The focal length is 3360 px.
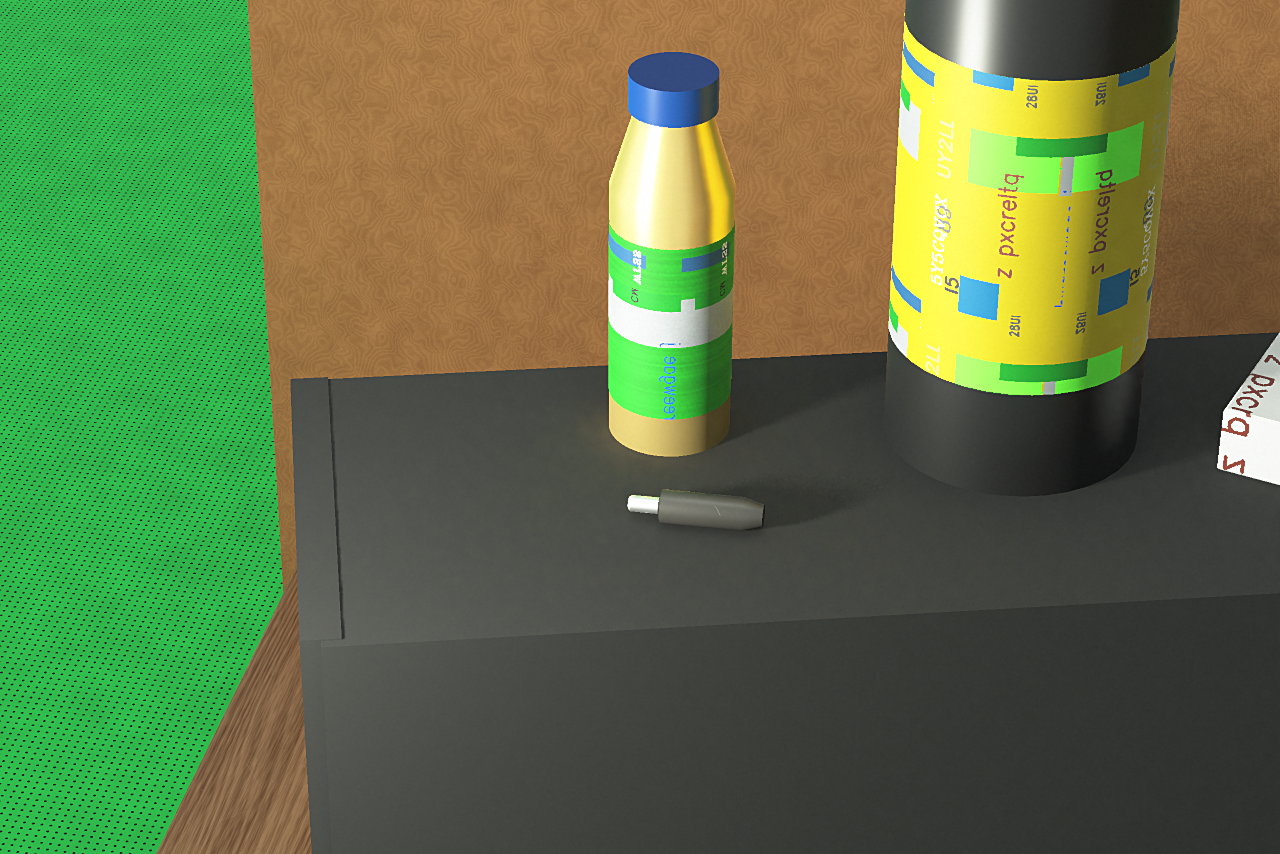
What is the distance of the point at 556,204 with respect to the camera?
197.1cm

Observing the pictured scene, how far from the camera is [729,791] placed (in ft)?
3.621

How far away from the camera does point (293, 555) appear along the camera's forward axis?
2.141m

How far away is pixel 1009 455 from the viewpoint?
1.124 metres

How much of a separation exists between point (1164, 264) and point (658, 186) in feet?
2.847

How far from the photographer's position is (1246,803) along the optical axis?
3.707ft

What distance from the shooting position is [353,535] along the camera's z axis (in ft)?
3.642

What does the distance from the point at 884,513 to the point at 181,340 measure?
282.2 cm

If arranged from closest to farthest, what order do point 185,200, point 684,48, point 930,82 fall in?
point 930,82
point 684,48
point 185,200

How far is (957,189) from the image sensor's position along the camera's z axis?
1.082m

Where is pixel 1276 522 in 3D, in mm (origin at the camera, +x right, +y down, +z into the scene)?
(212, 32, 1120)

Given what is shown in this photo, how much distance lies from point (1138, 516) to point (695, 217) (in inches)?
7.05

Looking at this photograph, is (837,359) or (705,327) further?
(837,359)

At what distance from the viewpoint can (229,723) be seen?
6.558 feet

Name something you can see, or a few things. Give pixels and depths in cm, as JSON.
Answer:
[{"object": "plug", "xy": [701, 509], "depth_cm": 110.9}]

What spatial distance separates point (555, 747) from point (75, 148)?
330.4 cm

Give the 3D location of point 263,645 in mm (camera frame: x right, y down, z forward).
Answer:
(-232, 134, 2067)
